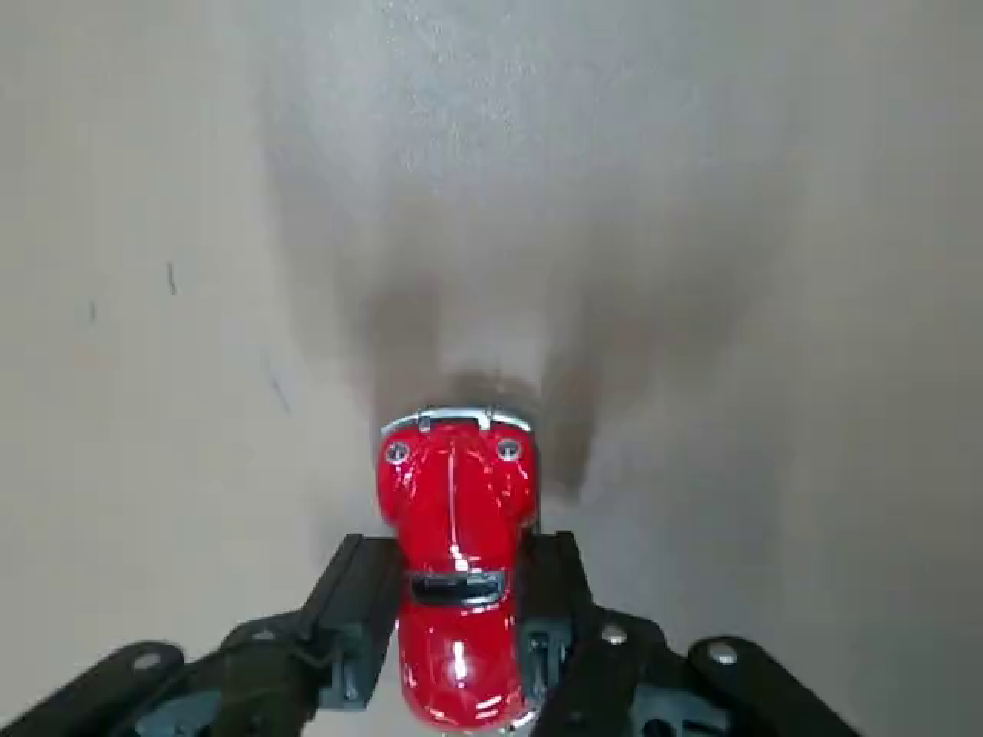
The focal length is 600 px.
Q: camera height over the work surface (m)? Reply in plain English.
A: The camera is at 0.164 m.
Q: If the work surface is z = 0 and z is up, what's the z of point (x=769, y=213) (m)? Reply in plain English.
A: It's 0.000 m up.
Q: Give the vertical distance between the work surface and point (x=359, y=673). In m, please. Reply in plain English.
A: Its height is 0.080 m.
